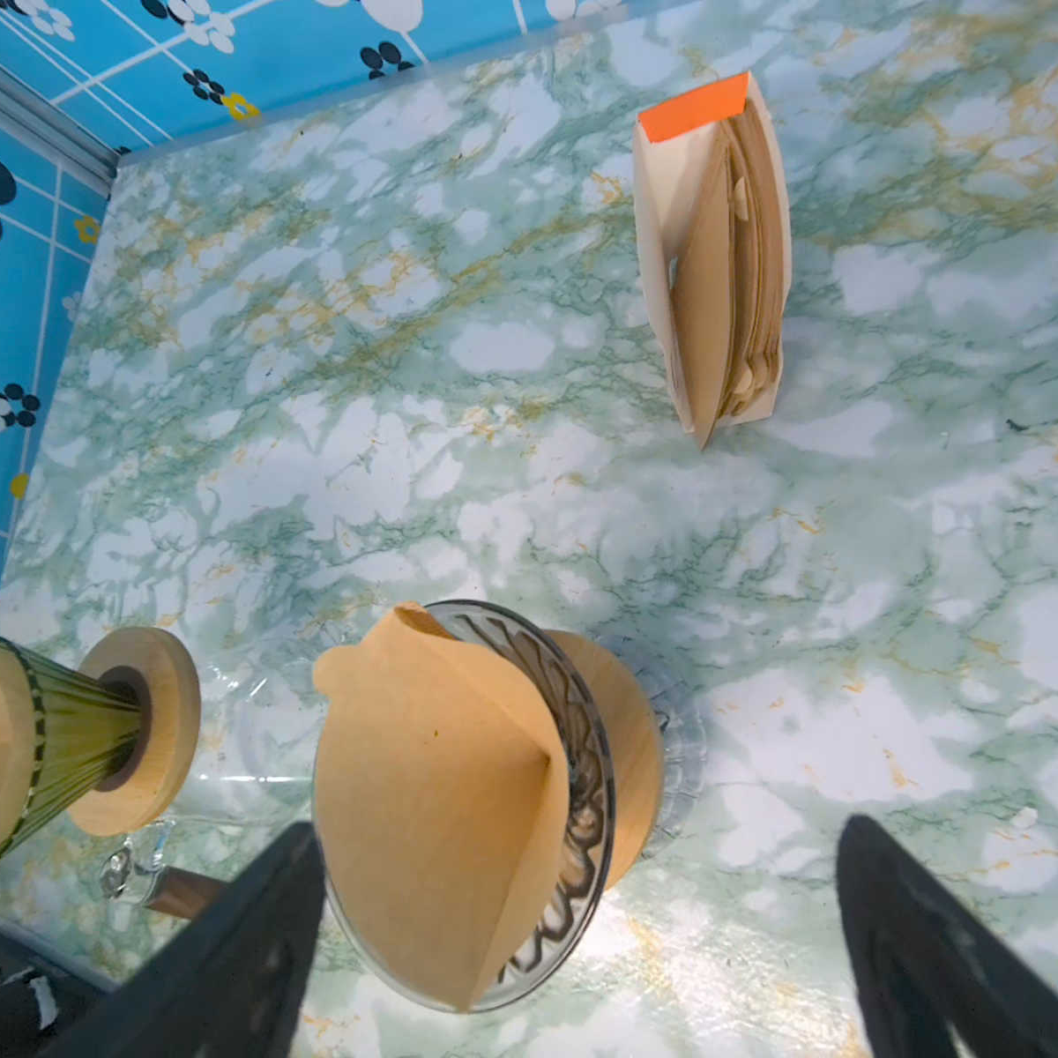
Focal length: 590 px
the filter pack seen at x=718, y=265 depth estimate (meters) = 0.292
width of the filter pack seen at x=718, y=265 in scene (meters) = 0.071
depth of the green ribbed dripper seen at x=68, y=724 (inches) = 10.4
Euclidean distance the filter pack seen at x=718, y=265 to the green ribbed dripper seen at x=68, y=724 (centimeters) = 36.2
